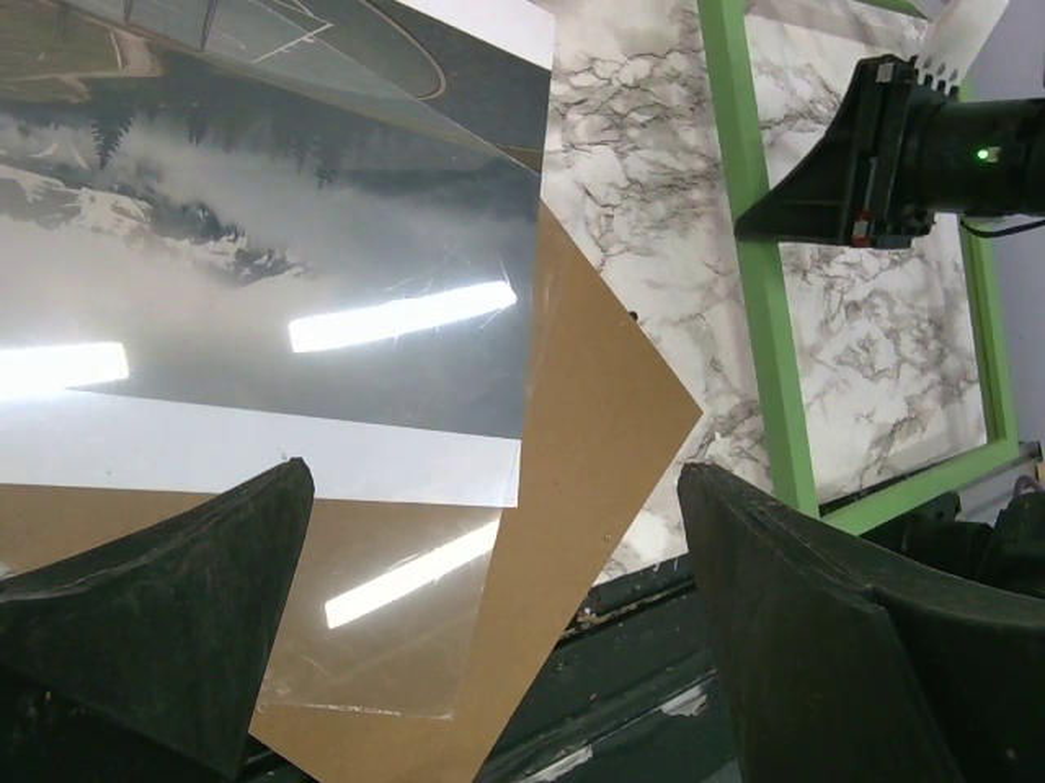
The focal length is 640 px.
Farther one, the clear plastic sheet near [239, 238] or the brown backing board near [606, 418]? The brown backing board
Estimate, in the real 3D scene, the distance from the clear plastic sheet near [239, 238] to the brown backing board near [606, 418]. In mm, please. 225 millimeters
